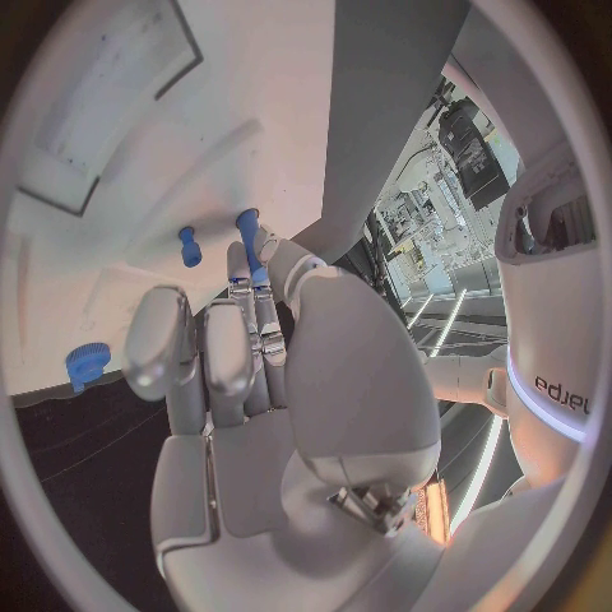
larger camera distance the surface at column 319, row 235 or the surface at column 160, row 279 - the surface at column 319, row 235
distance from camera to the small blue peg at column 249, row 241 - 5.1 inches
the surface at column 307, row 130 ↔ the small blue peg at column 249, row 241 distance - 3.2 inches
